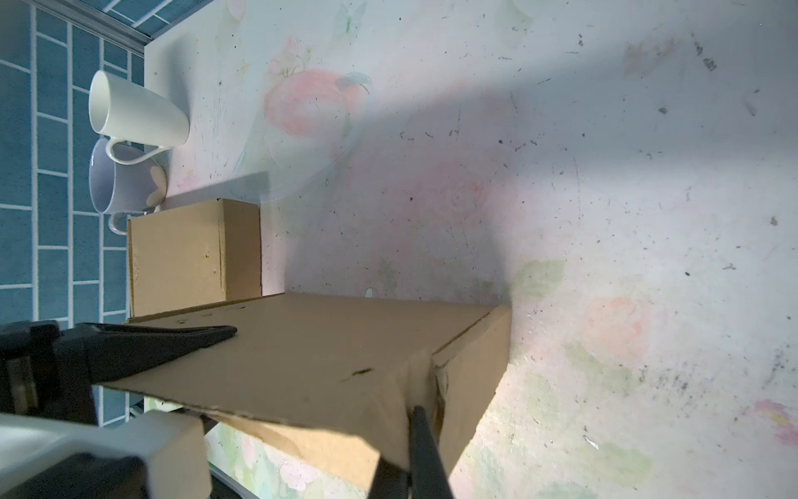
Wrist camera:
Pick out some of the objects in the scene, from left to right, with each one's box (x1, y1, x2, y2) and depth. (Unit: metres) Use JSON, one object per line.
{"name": "white mug", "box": [89, 71, 190, 165], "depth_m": 0.401}
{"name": "white mug", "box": [89, 137, 167, 235], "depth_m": 0.453}
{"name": "small cardboard box", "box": [128, 199, 262, 316], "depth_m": 0.370}

